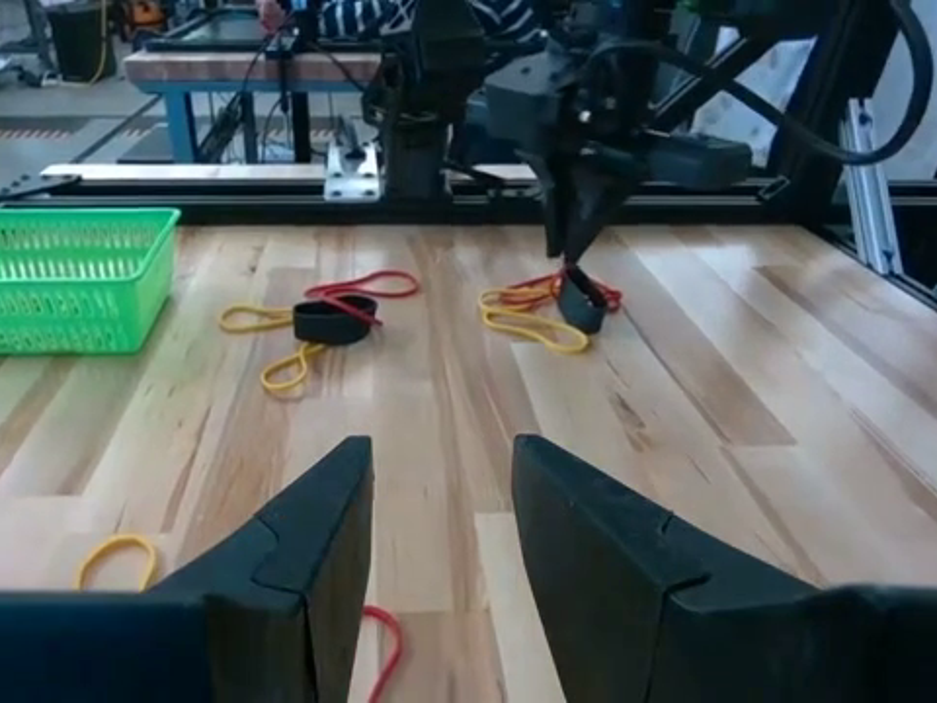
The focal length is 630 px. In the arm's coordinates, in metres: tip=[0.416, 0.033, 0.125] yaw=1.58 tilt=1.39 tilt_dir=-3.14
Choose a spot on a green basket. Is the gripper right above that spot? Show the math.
Green basket: at (22, 282)
Spot straight below the gripper: below the picture
Error right in the picture ≈ -0.215 m
Error up in the picture ≈ 0.235 m
Picture right, in the arm's axes = (cos(yaw), sin(yaw)) = (cos(1.58), sin(1.58)) = (-0.009, 1.000)
Picture up, in the arm's axes = (-sin(yaw), cos(yaw)) = (-1.000, -0.009)
Move = error right × picture right + error up × picture up = -0.215 × (-0.009, 1.000) + 0.235 × (-1.000, -0.009) = (-0.233, -0.217) m
New position = tip + move = (0.416, 0.033) + (-0.233, -0.217) = (0.183, -0.184) m
Distance to move = √((-0.233)² + (-0.217)²) = 0.318 m
Lined up (within 0.02 m)? 0.318 ≥ 0.02, so no
